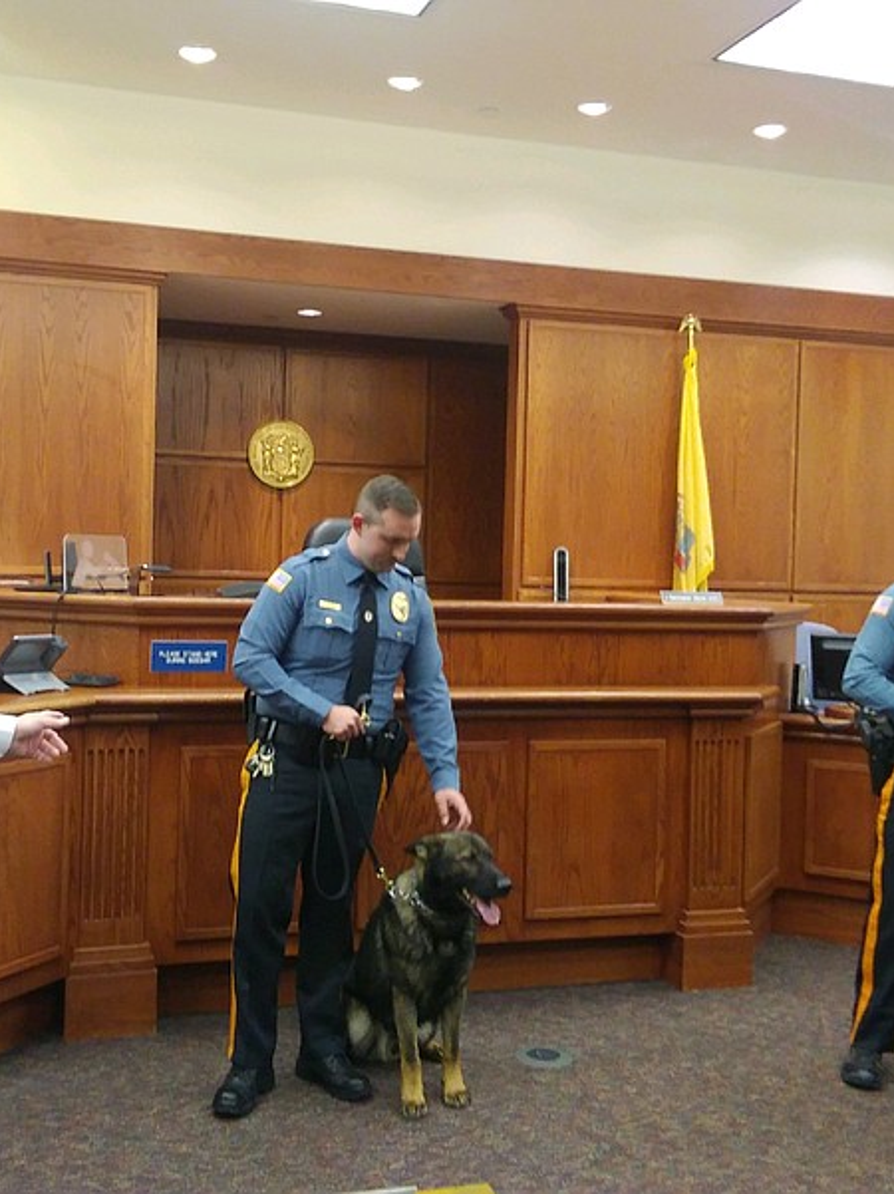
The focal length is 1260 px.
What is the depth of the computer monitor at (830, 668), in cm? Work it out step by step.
Edges: (833, 634), (833, 702)
True size ≈ 28.9 cm
Apparent size = 702 - 634 = 68 px
Depth = focal length × true size / apparent size = 1260 × 28.9 / 68 = 535.5 cm
